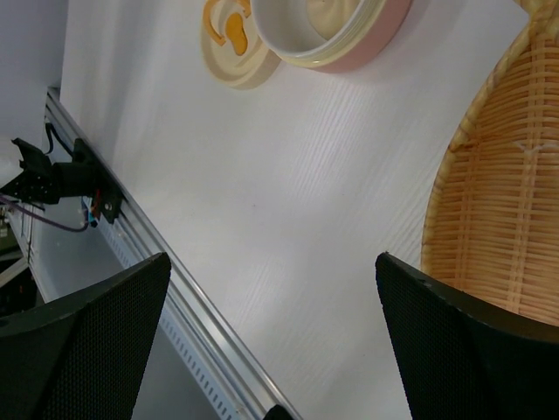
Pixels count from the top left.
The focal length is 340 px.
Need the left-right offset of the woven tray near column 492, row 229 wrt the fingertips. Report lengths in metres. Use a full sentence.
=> The side-to-side move that centers the gripper on the woven tray near column 492, row 229 is 0.141 m to the right.
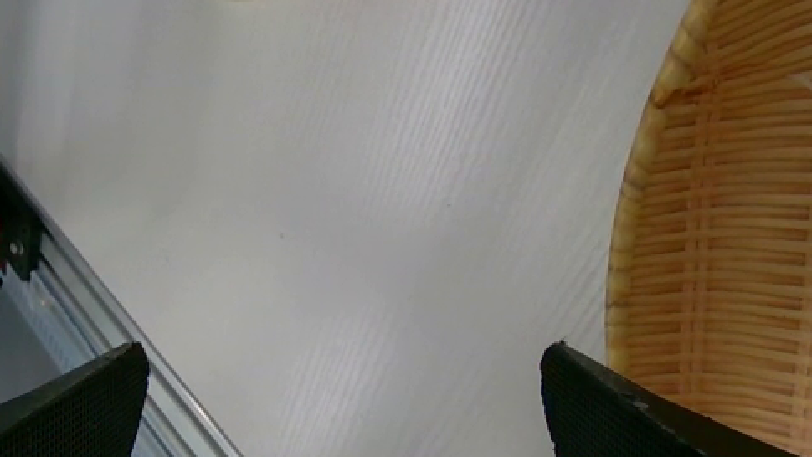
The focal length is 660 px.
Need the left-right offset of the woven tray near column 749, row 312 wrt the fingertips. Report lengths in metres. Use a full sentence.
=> The side-to-side move that centers the gripper on the woven tray near column 749, row 312 is 0.124 m to the right.
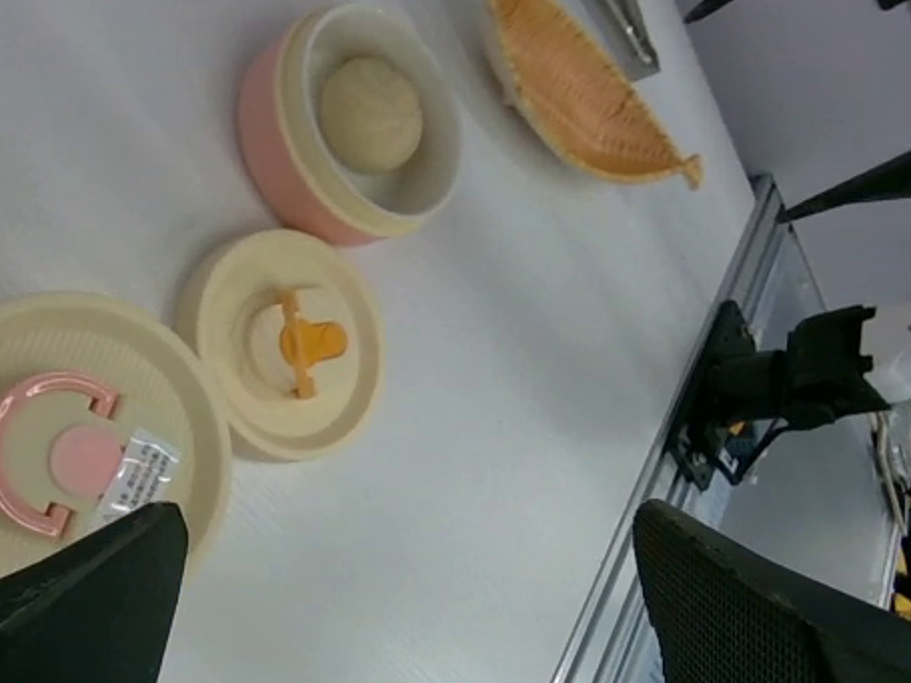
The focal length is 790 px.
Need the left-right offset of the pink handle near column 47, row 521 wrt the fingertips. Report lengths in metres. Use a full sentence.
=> The side-to-side move that centers the gripper on the pink handle near column 47, row 521 is 0.115 m to the left.
